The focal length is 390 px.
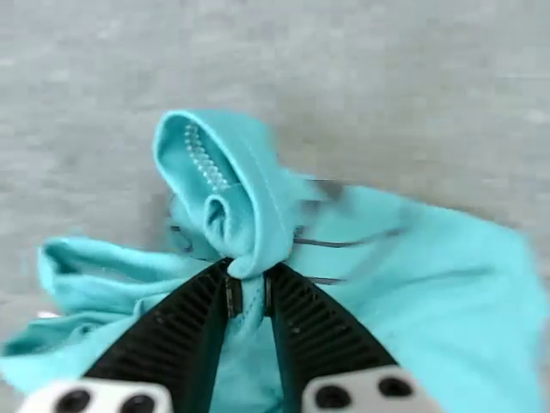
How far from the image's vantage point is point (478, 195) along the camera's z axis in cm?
22.9

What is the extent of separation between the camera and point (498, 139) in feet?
0.761

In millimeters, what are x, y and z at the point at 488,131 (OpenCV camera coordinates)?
(131, -41, 231)

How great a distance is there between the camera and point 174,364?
0.084 metres

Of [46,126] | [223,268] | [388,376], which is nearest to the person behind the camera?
[388,376]

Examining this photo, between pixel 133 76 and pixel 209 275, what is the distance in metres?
0.134

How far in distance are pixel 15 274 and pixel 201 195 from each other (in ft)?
0.373

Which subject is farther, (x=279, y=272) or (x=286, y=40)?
(x=286, y=40)

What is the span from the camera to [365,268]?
0.179 meters

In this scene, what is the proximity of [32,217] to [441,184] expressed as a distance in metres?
0.217

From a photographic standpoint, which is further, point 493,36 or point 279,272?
point 493,36

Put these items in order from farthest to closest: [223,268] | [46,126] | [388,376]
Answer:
[46,126]
[223,268]
[388,376]

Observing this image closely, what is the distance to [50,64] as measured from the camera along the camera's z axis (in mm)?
194

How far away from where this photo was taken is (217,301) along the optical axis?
4.20 inches

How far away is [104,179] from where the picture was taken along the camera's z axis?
0.196 metres

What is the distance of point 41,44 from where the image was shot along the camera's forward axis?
19.3 centimetres

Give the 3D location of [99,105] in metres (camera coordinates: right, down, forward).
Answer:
(-0.084, -0.049, 0.199)

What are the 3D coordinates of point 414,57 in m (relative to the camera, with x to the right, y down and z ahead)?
(0.084, -0.081, 0.221)

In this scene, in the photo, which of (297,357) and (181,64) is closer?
(297,357)

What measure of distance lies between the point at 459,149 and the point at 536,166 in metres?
0.053

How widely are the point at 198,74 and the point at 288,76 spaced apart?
4.9 cm

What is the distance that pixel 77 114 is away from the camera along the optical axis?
0.197 m

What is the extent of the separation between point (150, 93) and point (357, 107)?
0.367 ft
